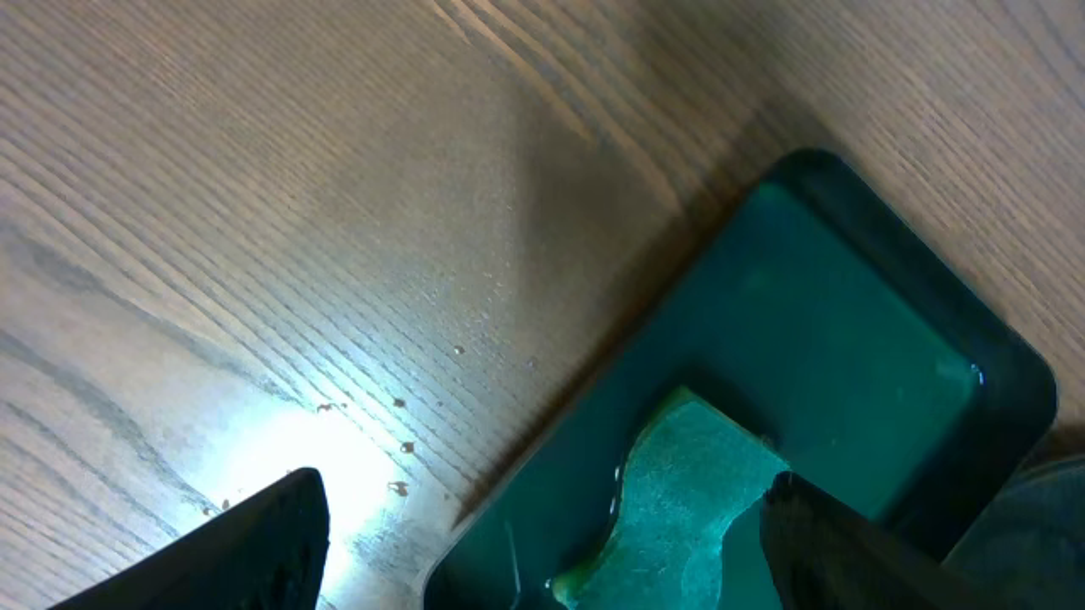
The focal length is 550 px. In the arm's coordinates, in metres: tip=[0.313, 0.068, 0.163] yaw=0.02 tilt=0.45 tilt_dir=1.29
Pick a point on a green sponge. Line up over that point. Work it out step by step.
Green sponge: pixel (702, 468)
Where the gripper would land: (493, 366)
Error right in the image ≈ 0.094 m
Error up in the image ≈ -0.044 m
Image right, in the arm's axes = (cos(yaw), sin(yaw)) = (cos(0.02), sin(0.02)) = (1.000, 0.020)
Image up, in the arm's axes = (-sin(yaw), cos(yaw)) = (-0.020, 1.000)
Move = error right × image right + error up × image up = 0.094 × (1.000, 0.020) + (-0.044) × (-0.020, 1.000) = (0.095, -0.042) m
Target = tip + move = (0.313, 0.068) + (0.095, -0.042) = (0.408, 0.026) m
Distance to move = √(0.095² + (-0.042)²) = 0.104 m
Lined up before moving (within 0.02 m)? 0.104 ≥ 0.02, so no
